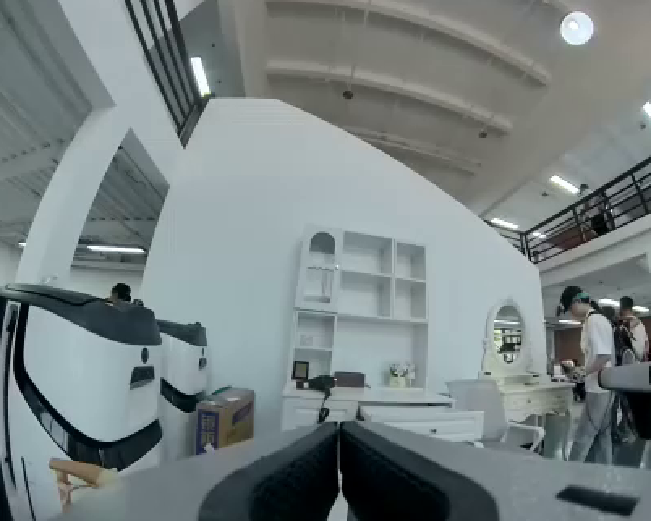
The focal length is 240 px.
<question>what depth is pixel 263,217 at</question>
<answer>214.4 cm</answer>
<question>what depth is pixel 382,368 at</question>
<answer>179.8 cm</answer>
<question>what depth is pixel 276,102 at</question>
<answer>275.2 cm</answer>
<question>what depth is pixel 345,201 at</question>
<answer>230.1 cm</answer>
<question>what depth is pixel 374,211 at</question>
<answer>230.8 cm</answer>
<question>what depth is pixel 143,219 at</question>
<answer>313.6 cm</answer>
